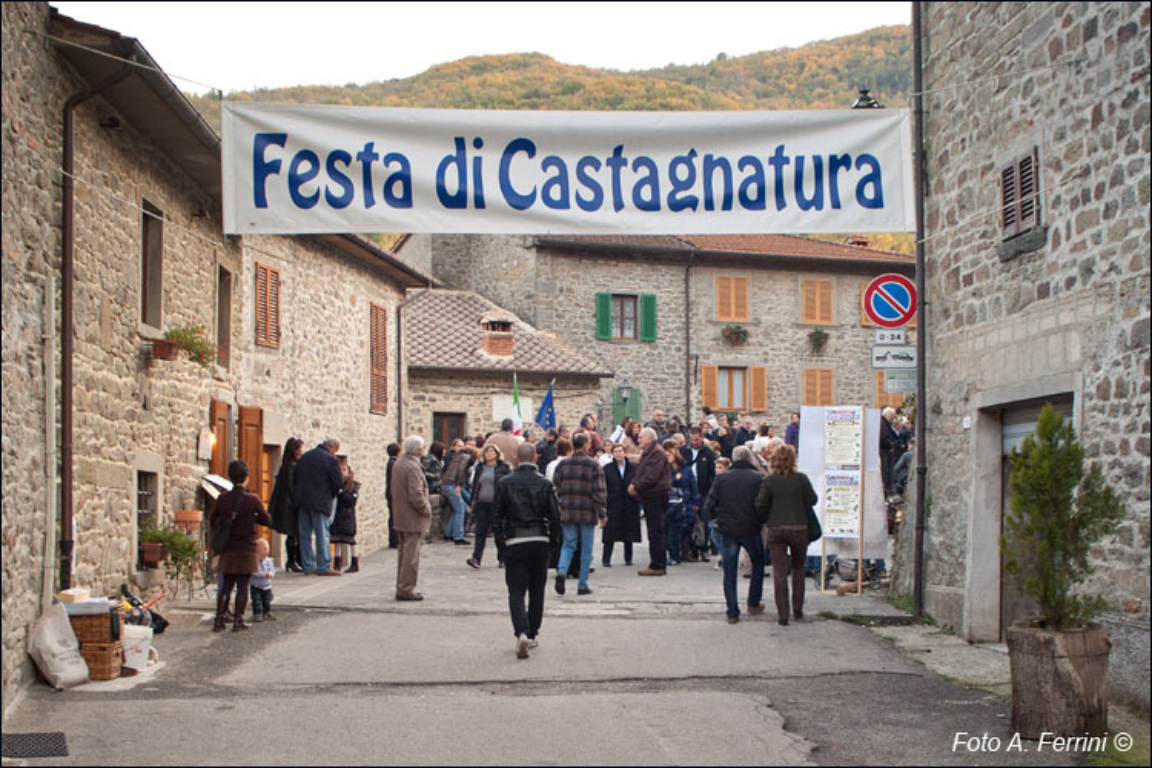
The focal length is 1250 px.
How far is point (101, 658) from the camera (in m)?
9.023
